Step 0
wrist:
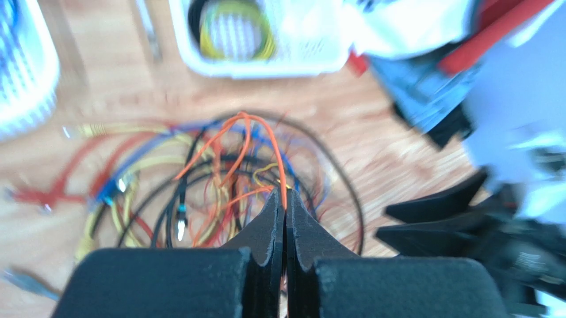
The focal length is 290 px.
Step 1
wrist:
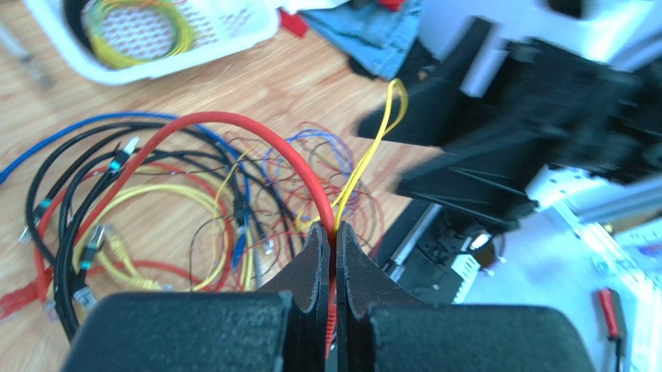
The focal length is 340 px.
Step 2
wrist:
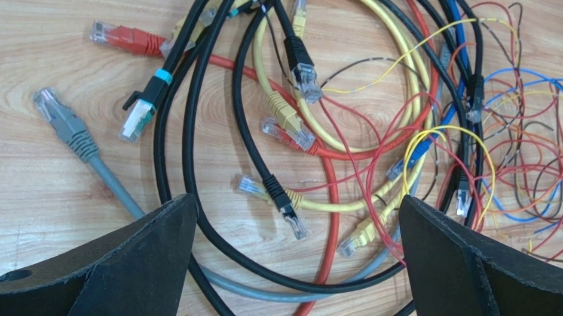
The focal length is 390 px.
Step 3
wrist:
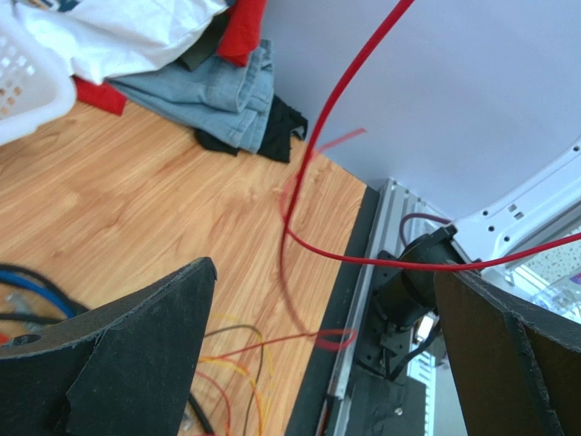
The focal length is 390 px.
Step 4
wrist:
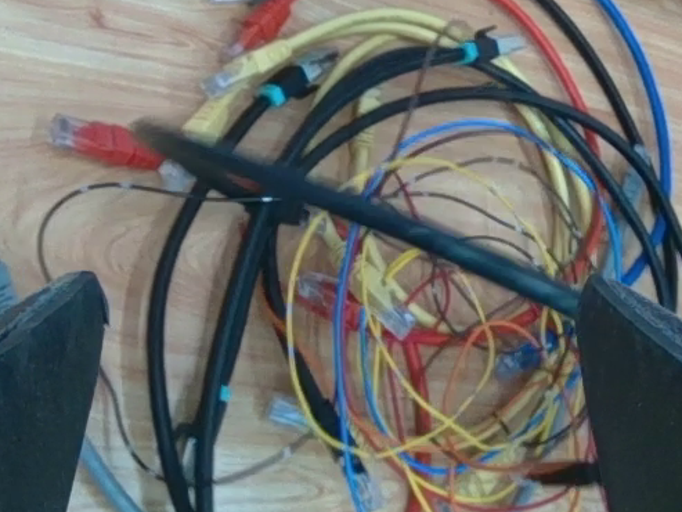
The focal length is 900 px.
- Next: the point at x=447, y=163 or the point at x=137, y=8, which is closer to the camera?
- The point at x=137, y=8
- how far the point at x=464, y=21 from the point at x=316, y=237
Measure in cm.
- About 14 cm
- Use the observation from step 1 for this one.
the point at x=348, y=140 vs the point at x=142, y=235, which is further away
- The point at x=348, y=140
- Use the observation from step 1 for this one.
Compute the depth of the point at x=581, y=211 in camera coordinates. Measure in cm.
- About 74 cm
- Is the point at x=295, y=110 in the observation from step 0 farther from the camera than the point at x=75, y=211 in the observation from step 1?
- Yes
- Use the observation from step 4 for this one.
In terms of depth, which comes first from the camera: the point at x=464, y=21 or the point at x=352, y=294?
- The point at x=352, y=294
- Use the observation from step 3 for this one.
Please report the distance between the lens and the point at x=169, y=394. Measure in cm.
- About 11 cm
